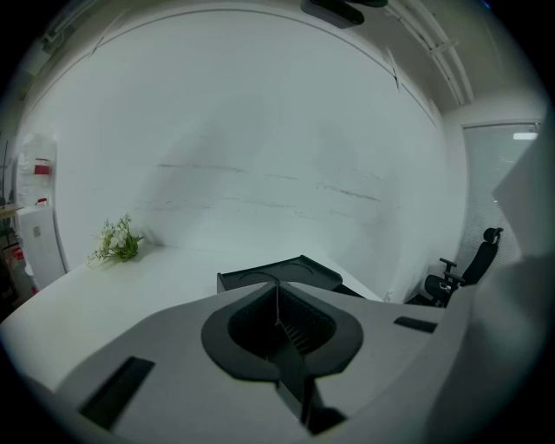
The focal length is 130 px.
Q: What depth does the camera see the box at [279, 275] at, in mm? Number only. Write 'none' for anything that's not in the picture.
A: 252
